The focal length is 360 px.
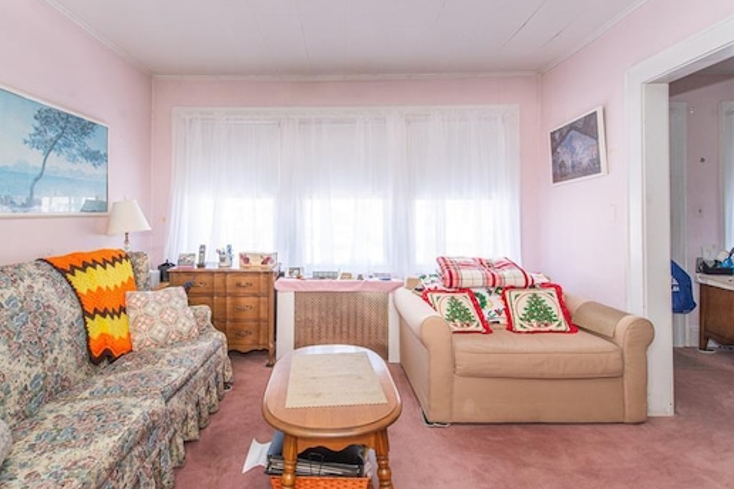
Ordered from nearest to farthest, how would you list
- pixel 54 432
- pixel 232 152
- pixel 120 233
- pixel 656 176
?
pixel 54 432
pixel 656 176
pixel 120 233
pixel 232 152

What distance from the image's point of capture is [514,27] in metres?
2.71

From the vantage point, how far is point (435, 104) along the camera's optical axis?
3.54 metres

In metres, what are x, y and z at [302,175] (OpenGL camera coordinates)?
(-0.65, 0.68, -3.51)

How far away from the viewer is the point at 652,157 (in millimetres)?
2427

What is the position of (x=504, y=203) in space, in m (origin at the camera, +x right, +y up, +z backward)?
(1.32, 0.40, -3.60)

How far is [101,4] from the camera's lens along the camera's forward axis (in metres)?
2.23

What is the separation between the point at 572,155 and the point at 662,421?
6.48 ft

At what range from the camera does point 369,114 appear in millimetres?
3511

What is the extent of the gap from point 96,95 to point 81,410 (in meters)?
2.34

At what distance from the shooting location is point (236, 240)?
352 centimetres

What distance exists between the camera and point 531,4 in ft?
7.95

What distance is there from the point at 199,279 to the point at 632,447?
319cm

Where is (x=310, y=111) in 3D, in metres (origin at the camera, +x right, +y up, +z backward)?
(-0.56, 1.30, -3.48)

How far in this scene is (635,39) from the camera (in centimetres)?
247

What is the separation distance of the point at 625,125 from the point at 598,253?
93 centimetres

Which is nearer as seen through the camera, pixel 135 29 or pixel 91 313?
pixel 91 313

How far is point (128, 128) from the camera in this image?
121 inches

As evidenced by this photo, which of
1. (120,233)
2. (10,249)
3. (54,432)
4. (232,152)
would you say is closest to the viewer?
(54,432)

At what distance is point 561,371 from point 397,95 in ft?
8.80

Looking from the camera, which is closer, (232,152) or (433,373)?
(433,373)

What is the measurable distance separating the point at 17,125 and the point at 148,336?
144cm

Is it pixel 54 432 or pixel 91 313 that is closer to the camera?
pixel 54 432
